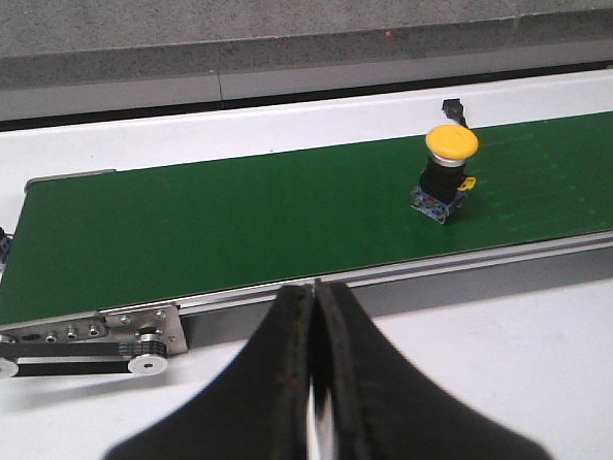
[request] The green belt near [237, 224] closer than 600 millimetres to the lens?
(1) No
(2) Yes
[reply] (2) Yes
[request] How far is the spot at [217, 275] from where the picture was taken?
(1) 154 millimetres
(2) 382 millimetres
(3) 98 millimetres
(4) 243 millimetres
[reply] (2) 382 millimetres
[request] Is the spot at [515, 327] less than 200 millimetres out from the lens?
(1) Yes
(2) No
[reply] (2) No
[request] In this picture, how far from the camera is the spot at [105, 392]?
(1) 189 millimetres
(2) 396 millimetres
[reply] (2) 396 millimetres
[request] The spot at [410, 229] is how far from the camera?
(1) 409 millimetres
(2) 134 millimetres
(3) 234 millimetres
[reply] (1) 409 millimetres
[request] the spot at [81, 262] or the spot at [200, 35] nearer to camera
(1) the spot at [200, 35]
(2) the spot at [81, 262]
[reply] (2) the spot at [81, 262]
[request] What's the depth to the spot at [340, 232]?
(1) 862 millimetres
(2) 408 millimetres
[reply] (2) 408 millimetres
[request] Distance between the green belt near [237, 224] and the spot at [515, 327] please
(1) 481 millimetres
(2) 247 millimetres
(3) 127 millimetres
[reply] (2) 247 millimetres
